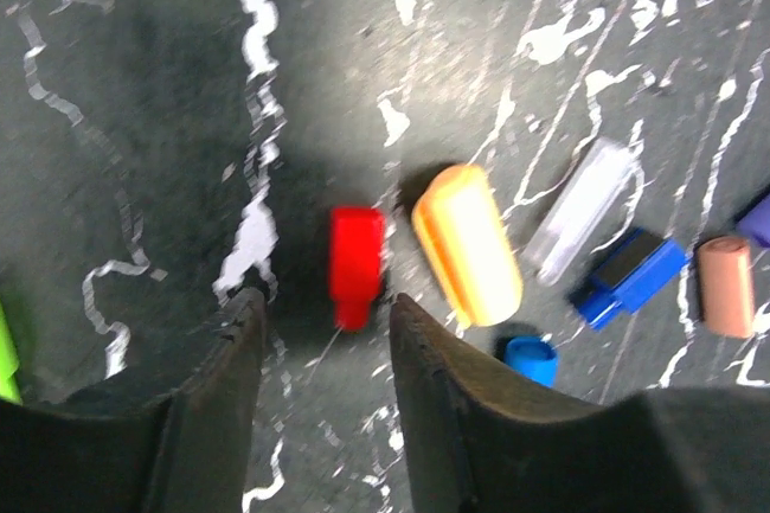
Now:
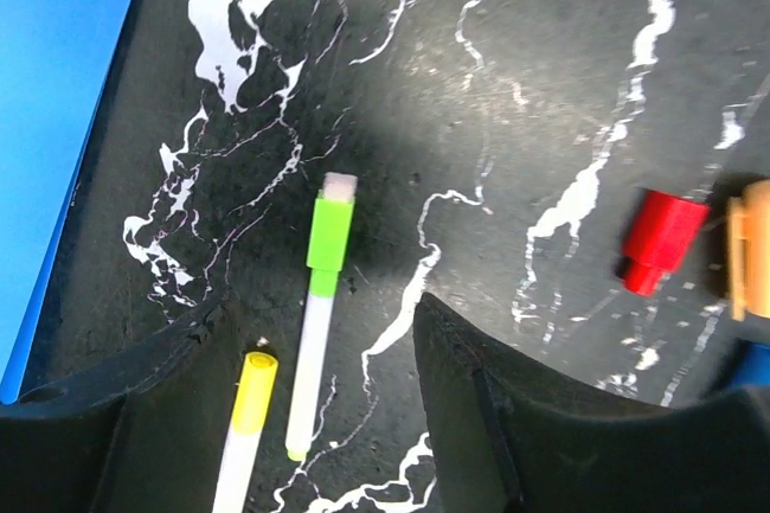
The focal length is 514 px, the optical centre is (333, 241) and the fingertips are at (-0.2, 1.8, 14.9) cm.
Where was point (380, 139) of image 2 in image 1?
[1, 227]
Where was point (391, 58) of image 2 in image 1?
out of view
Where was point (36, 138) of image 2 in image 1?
out of view
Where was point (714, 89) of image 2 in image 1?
[357, 80]
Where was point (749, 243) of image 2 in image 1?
[440, 246]
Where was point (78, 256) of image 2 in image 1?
out of view
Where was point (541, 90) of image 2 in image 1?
[161, 129]
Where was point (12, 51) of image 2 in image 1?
out of view
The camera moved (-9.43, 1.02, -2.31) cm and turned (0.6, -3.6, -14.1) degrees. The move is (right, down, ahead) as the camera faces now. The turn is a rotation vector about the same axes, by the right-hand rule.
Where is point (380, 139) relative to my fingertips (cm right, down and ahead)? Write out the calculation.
Match in image 1: (1, 227)
Lens distortion: small
Corrected for the turn = (1, 227) rotated by (-0.6, 3.6, 14.1) degrees = (57, 159)
Parallax in x = 57 - 380 = -323 px
Pixels from centre = 57 - 333 = -276 px
Depth = (focal length × move right - pixels from centre × move ahead) / parallax = (514 × (-9.43) - (-276) × (-2.31)) / (-323) = (-4847.02 - 637.56) / (-323) = -5484.58 / (-323) = 17.0 cm
Right of the camera = (x - centre x) × depth / focal length = (380 - 333) × 17.0 / 514 = 1.6 cm
Down from the camera = (y - centre y) × depth / focal length = (139 - 241) × 17.0 / 514 = -3.4 cm
Offset = (right, down, depth) - fingertips = (1.6, -3.4, 17.0) - (-0.2, 1.8, 14.9) = (1.8, -5.2, 2.1) cm
Between the fingers? no
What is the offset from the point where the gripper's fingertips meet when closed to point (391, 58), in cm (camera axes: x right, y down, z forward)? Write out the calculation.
Match in image 1: out of view, so can't triangulate
Estimated depth ≈ 16.0 cm
Right of the camera = (x - centre x) × depth / focal length = (391 - 333) × 16.0 / 514 = 1.8 cm
Down from the camera = (y - centre y) × depth / focal length = (58 - 241) × 16.0 / 514 = -5.7 cm
Offset = (right, down, depth) - fingertips = (1.8, -5.7, 16.0) - (-0.2, 1.8, 14.9) = (2.0, -7.5, 1.1) cm
Between the fingers? no
